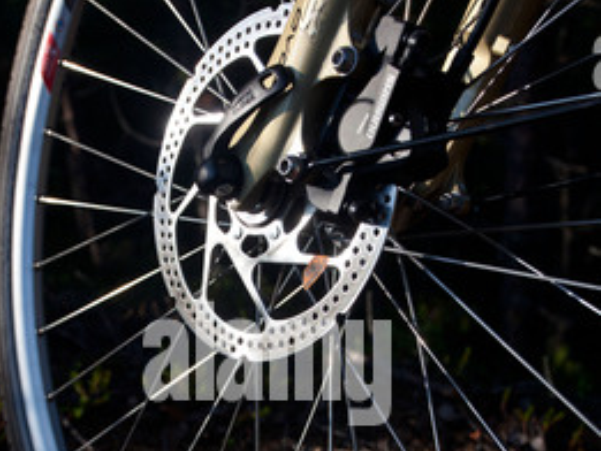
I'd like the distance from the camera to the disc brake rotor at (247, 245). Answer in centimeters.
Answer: 60.2
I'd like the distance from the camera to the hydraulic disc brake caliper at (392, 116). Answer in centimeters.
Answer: 53.1
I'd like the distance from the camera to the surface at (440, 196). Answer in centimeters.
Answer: 58.1
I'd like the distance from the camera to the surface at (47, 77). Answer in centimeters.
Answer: 67.5
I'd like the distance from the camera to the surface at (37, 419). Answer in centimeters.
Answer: 68.7
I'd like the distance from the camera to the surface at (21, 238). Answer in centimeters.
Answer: 69.3
